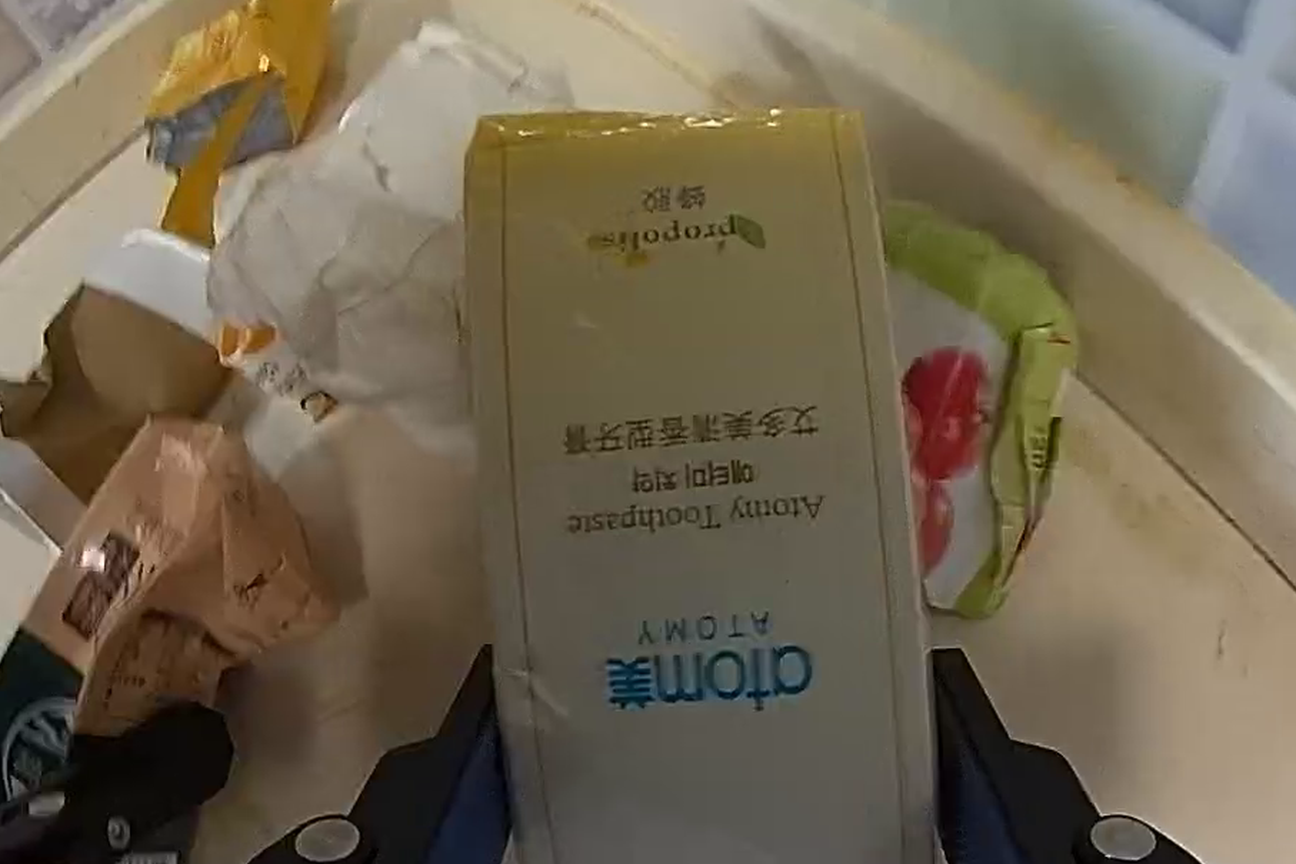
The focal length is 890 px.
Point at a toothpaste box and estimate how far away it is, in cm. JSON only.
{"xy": [698, 536], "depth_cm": 9.7}
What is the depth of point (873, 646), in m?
0.095
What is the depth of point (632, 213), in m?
0.100
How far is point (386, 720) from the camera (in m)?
0.171
